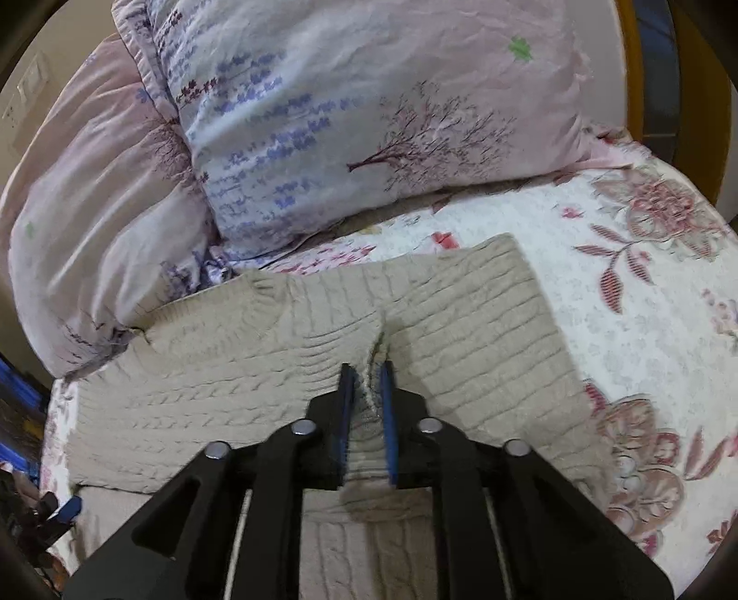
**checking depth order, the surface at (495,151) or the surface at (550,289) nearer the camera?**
The surface at (550,289).

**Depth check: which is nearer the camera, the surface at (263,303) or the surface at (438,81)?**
The surface at (438,81).

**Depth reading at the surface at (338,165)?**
~20.8 centimetres.

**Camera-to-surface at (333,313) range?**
~18.8 centimetres.

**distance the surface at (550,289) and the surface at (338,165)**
~18.2 centimetres.

